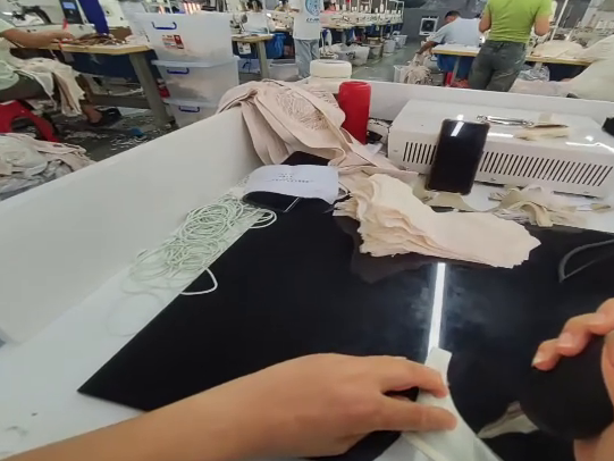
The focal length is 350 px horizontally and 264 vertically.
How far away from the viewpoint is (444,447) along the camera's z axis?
0.253 meters

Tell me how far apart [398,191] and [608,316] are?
0.995 ft

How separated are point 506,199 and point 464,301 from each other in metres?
0.634

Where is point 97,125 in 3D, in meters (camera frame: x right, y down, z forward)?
(-1.437, -0.980, 2.601)

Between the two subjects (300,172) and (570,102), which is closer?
(300,172)

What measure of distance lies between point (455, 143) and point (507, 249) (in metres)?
0.243

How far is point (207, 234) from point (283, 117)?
270mm

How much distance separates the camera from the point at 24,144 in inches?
57.25

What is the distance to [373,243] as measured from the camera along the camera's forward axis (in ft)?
1.361

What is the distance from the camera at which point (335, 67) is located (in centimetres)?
69.6

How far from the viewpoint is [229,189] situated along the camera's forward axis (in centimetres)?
58.1

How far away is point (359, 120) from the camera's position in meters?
0.682

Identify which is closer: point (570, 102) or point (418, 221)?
point (418, 221)

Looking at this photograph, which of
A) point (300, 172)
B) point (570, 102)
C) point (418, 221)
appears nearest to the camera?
point (418, 221)

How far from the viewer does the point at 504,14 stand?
72.24 inches

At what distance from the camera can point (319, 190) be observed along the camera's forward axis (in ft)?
1.719

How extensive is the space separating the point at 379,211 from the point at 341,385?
8.93 inches

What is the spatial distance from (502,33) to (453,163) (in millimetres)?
2260

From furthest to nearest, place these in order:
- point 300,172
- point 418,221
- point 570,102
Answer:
1. point 570,102
2. point 300,172
3. point 418,221

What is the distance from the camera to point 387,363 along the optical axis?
259 mm

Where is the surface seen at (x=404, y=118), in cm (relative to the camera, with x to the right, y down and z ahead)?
(17.9, -27.3, 60.2)

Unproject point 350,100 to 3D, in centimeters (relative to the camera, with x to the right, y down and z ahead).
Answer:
(8.5, -33.8, 65.1)
